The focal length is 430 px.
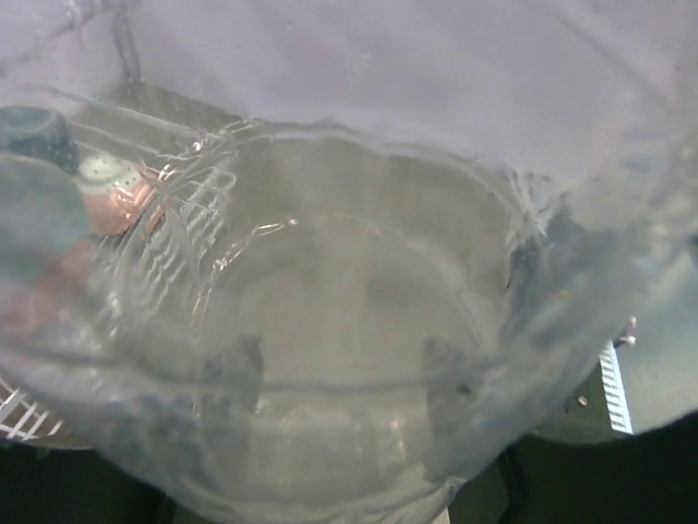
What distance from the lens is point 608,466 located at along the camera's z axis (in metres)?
0.031

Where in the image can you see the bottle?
[349, 274]

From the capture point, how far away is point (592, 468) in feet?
0.101
